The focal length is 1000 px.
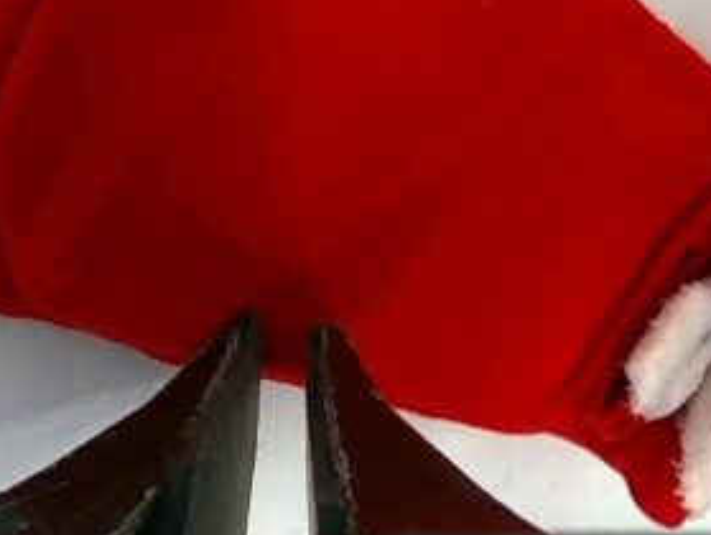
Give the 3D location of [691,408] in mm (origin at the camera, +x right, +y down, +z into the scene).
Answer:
(64, 27, 193)

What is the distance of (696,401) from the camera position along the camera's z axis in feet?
0.633

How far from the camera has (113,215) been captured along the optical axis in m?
0.122

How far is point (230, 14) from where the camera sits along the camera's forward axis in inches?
4.63

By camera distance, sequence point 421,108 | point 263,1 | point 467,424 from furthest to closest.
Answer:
point 467,424
point 421,108
point 263,1

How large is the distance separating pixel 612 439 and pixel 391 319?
0.216 ft

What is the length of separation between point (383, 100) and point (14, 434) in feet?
0.225

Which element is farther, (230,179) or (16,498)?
(230,179)

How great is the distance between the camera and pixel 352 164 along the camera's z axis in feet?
0.453

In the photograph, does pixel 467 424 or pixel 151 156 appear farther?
pixel 467 424

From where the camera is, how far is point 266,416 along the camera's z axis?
16.3cm

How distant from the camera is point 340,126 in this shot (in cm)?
13.4

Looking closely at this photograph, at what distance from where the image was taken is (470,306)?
168 mm

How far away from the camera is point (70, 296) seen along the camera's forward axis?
4.91 inches

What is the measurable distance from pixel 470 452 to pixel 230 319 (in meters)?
0.081

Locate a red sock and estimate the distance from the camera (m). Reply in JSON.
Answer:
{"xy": [345, 64], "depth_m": 0.130}

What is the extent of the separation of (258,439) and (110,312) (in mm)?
45

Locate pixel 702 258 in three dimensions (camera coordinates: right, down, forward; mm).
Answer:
(63, -2, 186)
